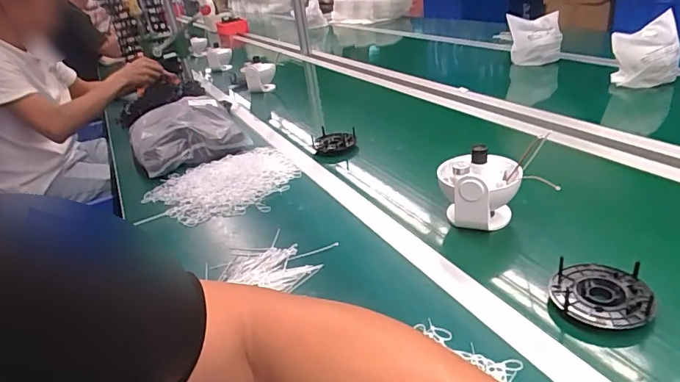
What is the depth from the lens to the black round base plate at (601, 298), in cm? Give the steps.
Edges: (548, 290), (655, 298)
True span across the view ~ 11.9 cm
Apparent span = sqrt((655 - 548)**2 + (298 - 290)**2) = 107 px
Focal length ~ 450 px
Depth = focal length * true span / apparent span = 450 * 11.9 / 107 = 50.0 cm
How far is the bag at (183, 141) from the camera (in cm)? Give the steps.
Edges: (132, 153), (233, 119)
True span across the view ~ 25.2 cm
Apparent span = sqrt((233 - 132)**2 + (153 - 119)**2) = 107 px
Depth = focal length * true span / apparent span = 450 * 25.2 / 107 = 106.0 cm
